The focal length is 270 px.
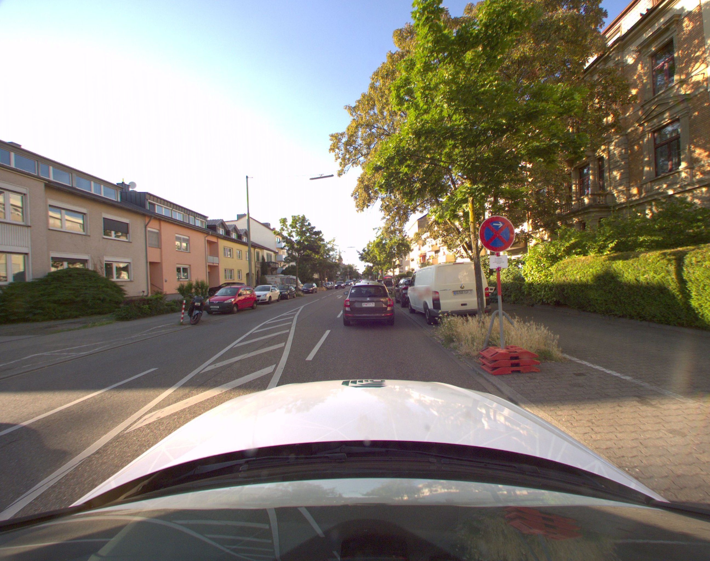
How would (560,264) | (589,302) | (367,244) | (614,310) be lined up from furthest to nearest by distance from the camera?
(367,244) → (560,264) → (589,302) → (614,310)

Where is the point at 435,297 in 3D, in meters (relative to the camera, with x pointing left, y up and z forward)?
(-2.27, -0.54, 7.96)

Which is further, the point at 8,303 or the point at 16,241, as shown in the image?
the point at 16,241

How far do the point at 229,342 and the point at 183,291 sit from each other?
62.3 ft

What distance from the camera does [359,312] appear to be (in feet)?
26.7

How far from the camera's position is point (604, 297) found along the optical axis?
23.9 feet

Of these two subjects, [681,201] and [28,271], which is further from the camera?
[28,271]

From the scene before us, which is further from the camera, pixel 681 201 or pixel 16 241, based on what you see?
pixel 16 241

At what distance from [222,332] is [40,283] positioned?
13664 millimetres

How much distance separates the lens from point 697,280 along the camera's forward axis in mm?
5167

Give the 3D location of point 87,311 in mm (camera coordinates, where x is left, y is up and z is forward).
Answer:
(14847, -1765, 14463)

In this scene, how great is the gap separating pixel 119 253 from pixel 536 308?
89.7 ft

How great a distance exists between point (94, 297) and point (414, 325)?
17821mm

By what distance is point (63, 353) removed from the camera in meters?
6.88

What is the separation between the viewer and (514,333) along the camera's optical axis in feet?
16.6

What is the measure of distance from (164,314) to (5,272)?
886cm

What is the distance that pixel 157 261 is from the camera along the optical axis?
952 inches

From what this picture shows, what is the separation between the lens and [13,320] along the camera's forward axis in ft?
42.0

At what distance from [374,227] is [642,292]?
20319mm

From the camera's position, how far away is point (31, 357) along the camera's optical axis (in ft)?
21.7

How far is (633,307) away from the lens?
665cm

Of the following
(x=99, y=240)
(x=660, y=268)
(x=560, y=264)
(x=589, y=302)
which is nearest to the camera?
(x=660, y=268)

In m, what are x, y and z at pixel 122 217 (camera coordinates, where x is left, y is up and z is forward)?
(18.60, 4.72, 20.84)
